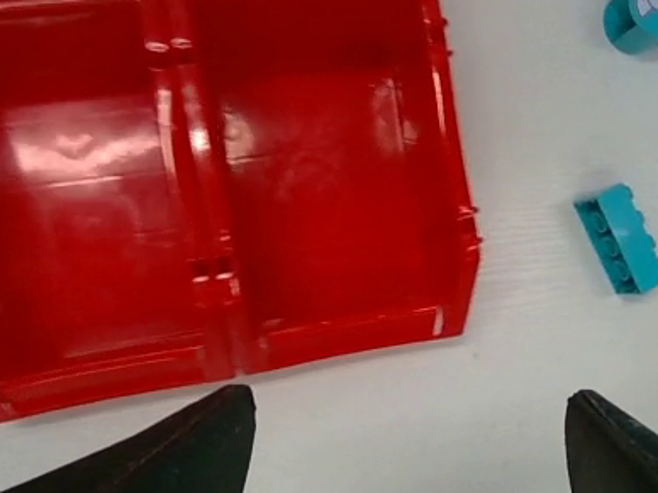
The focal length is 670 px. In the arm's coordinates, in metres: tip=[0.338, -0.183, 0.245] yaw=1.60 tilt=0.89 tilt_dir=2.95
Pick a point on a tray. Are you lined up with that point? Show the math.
Tray: at (319, 146)
Where the gripper would land if lowered vertically: (319, 350)
Offset right in the image ≈ 0.002 m
Offset up in the image ≈ 0.111 m
Image right, in the arm's axes = (cos(yaw), sin(yaw)) = (cos(1.60), sin(1.60)) = (-0.029, 1.000)
Image up, in the arm's axes = (-sin(yaw), cos(yaw)) = (-1.000, -0.029)
Move = offset right × image right + offset up × image up = 0.002 × (-0.029, 1.000) + 0.111 × (-1.000, -0.029) = (-0.111, -0.001) m
Goal = tip + move = (0.338, -0.183) + (-0.111, -0.001) = (0.227, -0.184) m
Distance to move = √((-0.111)² + (-0.001)²) = 0.111 m
Lined up (within 0.02 m)? 0.111 ≥ 0.02, so no
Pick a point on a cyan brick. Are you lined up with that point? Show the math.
Cyan brick: at (621, 239)
Where the gripper would land if lowered vertically: (319, 350)
Offset right in the image ≈ 0.169 m
Offset up in the image ≈ 0.062 m
Image right, in the arm's axes = (cos(yaw), sin(yaw)) = (cos(1.60), sin(1.60)) = (-0.029, 1.000)
Image up, in the arm's axes = (-sin(yaw), cos(yaw)) = (-1.000, -0.029)
Move = offset right × image right + offset up × image up = 0.169 × (-0.029, 1.000) + 0.062 × (-1.000, -0.029) = (-0.067, 0.167) m
Goal = tip + move = (0.338, -0.183) + (-0.067, 0.167) = (0.271, -0.016) m
Distance to move = √((-0.067)² + 0.167²) = 0.180 m
Lined up (within 0.02 m)? 0.180 ≥ 0.02, so no
